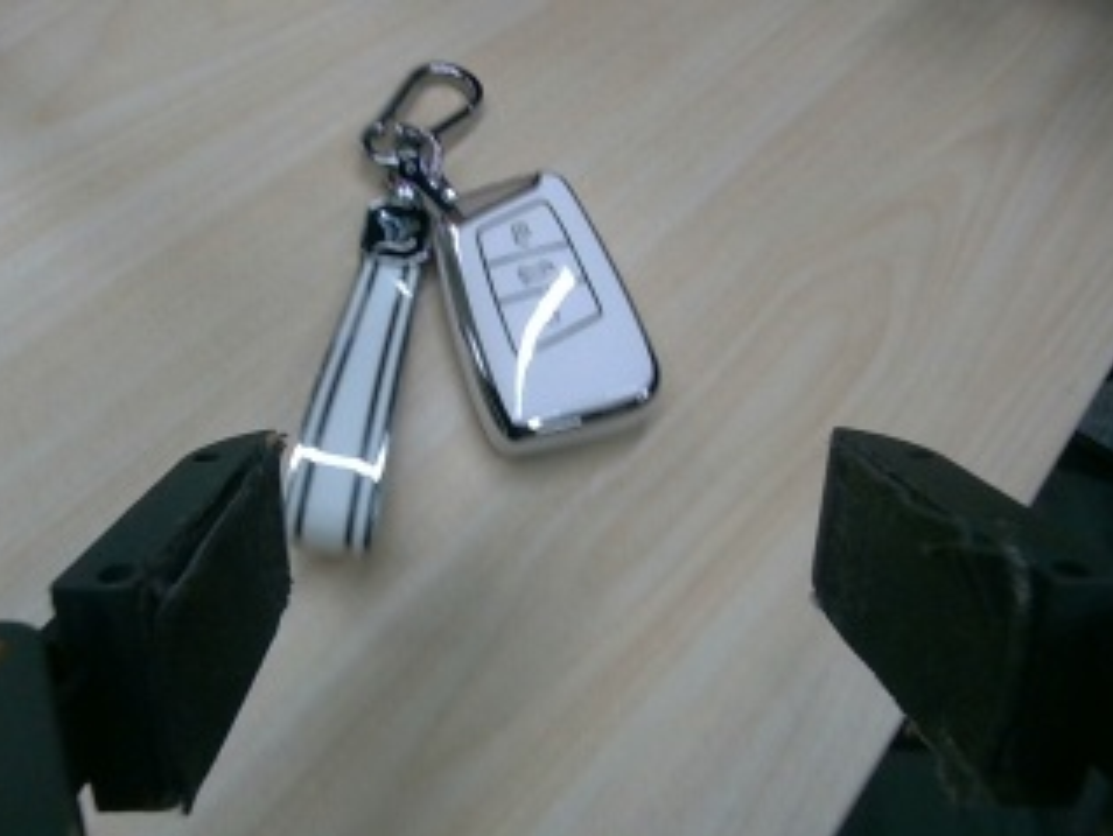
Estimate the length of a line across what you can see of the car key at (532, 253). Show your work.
True size ≈ 3.8 cm
Edges: (445, 290), (594, 228)
Size in pixels = √((594 − 445)² + (290 − 228)²) = 161 px
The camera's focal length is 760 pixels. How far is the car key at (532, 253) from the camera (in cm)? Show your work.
Distance from the camera = focal length × true size ÷ size in pixels = 760 × 3.8 ÷ 161 = 17.9 cm
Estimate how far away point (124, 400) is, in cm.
16.4
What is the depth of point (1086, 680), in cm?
6.4
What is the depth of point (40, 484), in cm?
15.4
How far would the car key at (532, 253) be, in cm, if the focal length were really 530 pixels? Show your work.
Distance from the camera = focal length × true size ÷ size in pixels = 530 × 3.8 ÷ 161 = 12.5 cm
